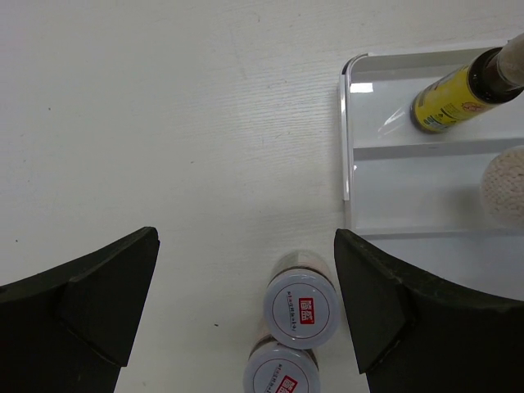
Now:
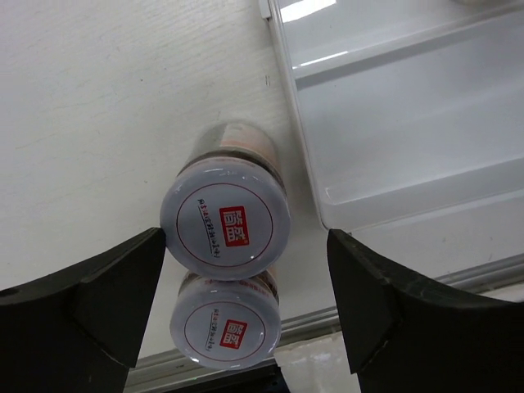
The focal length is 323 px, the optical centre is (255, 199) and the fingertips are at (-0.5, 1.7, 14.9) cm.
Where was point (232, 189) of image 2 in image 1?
[307, 287]
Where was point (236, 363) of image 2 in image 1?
out of view
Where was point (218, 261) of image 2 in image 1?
[291, 331]
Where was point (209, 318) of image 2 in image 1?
[273, 370]
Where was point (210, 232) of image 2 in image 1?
[292, 312]
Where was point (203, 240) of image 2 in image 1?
[287, 317]
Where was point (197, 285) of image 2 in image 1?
[271, 346]
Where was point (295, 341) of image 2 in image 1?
out of view
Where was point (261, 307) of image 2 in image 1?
[309, 371]
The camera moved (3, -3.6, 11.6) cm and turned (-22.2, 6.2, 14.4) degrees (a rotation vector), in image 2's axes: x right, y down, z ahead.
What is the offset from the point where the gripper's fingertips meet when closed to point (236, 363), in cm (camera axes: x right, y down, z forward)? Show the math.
In image 1: out of view, so can't triangulate
Estimated depth ≈ 18.4 cm
Right of the camera = (x - centre x) · depth / focal length = (236 - 255) · 18.4 / 323 = -1.1 cm
Down from the camera = (y - centre y) · depth / focal length = (363 - 199) · 18.4 / 323 = 9.3 cm
From the fingertips = (right, down, depth) - fingertips = (-1.1, 9.3, 18.4) - (-0.5, 1.7, 14.9) = (-0.6, 7.6, 3.5) cm
Between the fingers? no
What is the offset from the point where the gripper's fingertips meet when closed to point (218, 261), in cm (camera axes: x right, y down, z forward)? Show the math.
In image 1: (291, 331)
Lens distortion: small
With the camera's turn undone = (291, 331) rotated by (22.2, -6.2, -14.4) degrees = (269, 192)
Shift in y = 192 - 261 = -69 px
Pixels from centre = 192 - 199 = -7 px
Depth = (focal length · move down - pixels from centre · move ahead) / shift = (323 · (-3.6) - (-7) · 11.6) / (-69) = (-1162.8 - (-81.2)) / (-69) = -1081.6 / (-69) = 15.7 cm
Right of the camera = (x - centre x) · depth / focal length = (218 - 255) · 15.7 / 323 = -1.8 cm
Down from the camera = (y - centre y) · depth / focal length = (261 - 199) · 15.7 / 323 = 3.0 cm
From the fingertips = (right, down, depth) - fingertips = (-1.8, 3.0, 15.7) - (-0.5, 1.7, 14.9) = (-1.3, 1.3, 0.8) cm
Between the fingers? maybe
